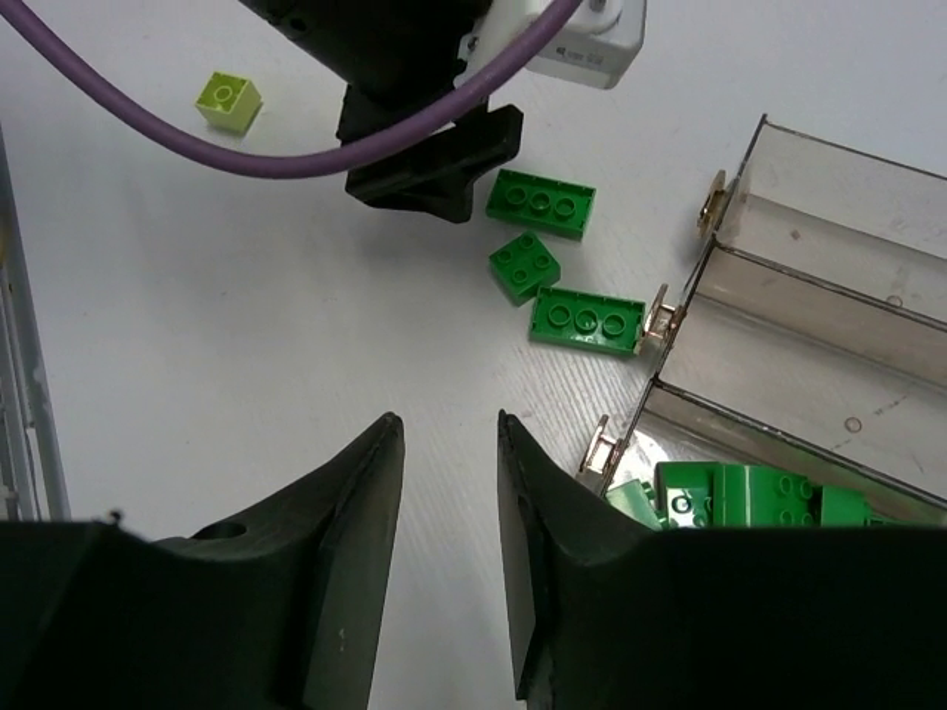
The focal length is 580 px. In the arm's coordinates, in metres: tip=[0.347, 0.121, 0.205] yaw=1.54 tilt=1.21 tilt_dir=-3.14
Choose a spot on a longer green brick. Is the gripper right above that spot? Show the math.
Longer green brick: at (540, 203)
Where the gripper would land: (496, 498)
Gap right in the image ~ 0.031 m
Gap up in the image ~ 0.184 m
Image right, in the arm's axes = (cos(yaw), sin(yaw)) = (cos(1.54), sin(1.54)) = (0.031, 1.000)
Image up, in the arm's axes = (-sin(yaw), cos(yaw)) = (-1.000, 0.031)
Move = gap right * image right + gap up * image up = 0.031 * (0.031, 1.000) + 0.184 * (-1.000, 0.031) = (-0.183, 0.037) m
Goal = tip + move = (0.347, 0.121) + (-0.183, 0.037) = (0.164, 0.158) m
Length of the move = sqrt((-0.183)**2 + 0.037**2) = 0.187 m
Lined up (within 0.02 m)? 0.187 >= 0.02, so no
